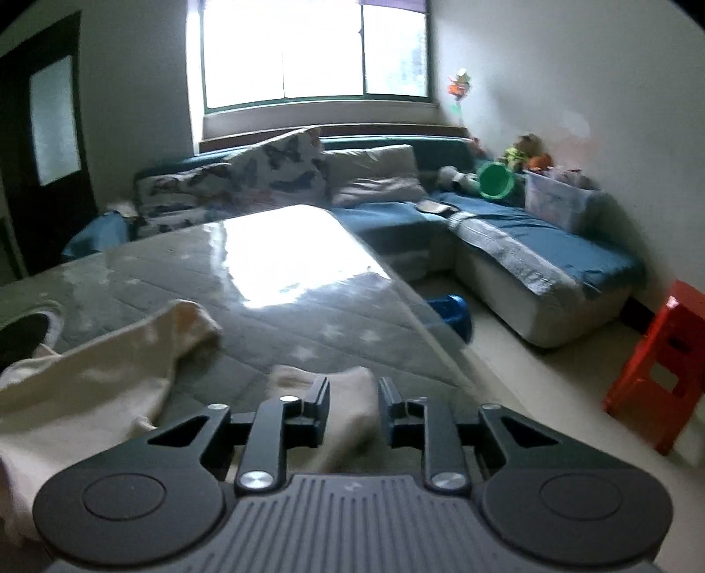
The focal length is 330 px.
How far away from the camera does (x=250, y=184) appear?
5.558ft

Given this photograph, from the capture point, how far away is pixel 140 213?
4.992 feet

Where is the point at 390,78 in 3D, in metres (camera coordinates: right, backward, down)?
(0.328, -2.409, -2.042)

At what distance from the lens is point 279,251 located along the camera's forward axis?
0.465 metres

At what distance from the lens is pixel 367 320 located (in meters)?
0.314

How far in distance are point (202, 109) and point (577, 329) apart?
9.235 feet

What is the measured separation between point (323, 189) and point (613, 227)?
1.645 m

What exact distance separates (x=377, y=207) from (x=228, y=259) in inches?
53.42

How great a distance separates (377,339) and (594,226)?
5.520 feet

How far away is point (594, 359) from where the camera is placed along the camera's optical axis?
3.705 ft

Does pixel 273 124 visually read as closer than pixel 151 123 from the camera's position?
No

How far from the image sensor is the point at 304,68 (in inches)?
86.46

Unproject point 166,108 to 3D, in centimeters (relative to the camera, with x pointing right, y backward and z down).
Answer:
(-115.8, -150.9, -122.2)

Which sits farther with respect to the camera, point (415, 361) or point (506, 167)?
point (506, 167)

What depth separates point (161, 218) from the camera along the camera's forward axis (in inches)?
59.37

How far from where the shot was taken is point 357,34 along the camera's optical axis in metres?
2.110

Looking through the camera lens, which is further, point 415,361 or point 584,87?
point 584,87

